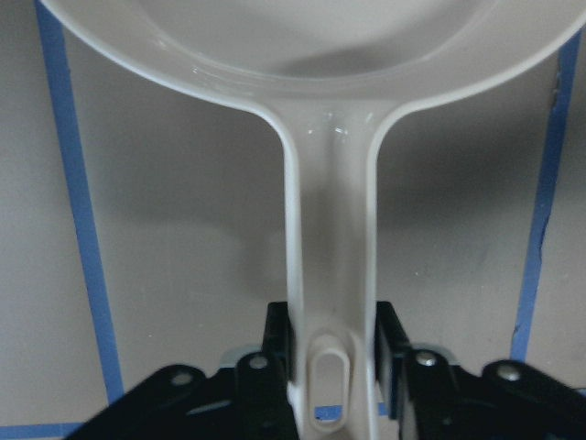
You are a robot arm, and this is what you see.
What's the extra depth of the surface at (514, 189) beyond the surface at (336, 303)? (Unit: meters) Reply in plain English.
Roughly 0.071 meters farther from the camera.

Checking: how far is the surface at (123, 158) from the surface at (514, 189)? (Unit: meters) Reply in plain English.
I get 0.199 meters.

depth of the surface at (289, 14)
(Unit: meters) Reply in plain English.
I'd estimate 0.183 meters.

